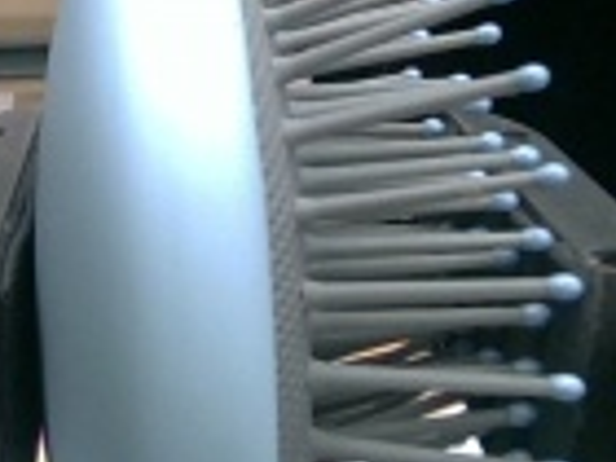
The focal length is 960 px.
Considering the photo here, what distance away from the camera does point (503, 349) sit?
0.089 m

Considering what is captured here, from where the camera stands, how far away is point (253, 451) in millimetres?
68

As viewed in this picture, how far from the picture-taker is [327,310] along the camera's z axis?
0.087 m

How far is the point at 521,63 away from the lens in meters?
1.482
